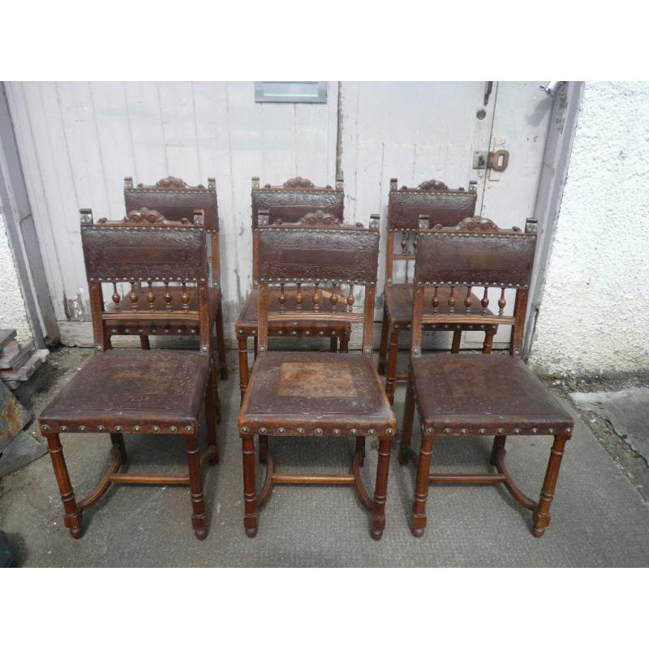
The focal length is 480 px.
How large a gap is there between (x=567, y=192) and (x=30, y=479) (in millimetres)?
3330

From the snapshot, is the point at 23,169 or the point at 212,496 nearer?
the point at 212,496

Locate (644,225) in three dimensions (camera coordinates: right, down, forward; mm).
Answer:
(1963, -605, 2943)

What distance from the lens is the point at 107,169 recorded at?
309cm

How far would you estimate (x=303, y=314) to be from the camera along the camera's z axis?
2.18 meters

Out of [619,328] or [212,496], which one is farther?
[619,328]

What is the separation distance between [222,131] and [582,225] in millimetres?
2308

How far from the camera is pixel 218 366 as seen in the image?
314 centimetres

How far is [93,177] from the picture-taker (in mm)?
3104

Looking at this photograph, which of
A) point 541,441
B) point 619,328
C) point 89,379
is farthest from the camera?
point 619,328

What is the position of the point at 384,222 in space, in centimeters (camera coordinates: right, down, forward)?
(40, -69, 325)

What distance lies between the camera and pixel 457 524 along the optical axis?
2135mm

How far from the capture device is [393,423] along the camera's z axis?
175 cm

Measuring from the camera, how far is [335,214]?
2768mm

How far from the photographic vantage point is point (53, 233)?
324 cm

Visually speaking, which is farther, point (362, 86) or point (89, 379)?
point (362, 86)

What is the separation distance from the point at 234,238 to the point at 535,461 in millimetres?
2291

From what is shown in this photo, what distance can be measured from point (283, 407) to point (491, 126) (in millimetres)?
2327

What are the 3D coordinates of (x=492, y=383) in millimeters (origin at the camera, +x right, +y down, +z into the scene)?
(705, 246, 2010)

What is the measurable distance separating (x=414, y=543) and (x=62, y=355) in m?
2.77

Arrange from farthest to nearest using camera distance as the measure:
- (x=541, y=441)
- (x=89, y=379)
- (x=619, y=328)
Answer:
(x=619, y=328)
(x=541, y=441)
(x=89, y=379)

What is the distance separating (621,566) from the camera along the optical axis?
76.7 inches

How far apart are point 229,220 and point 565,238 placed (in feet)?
7.06
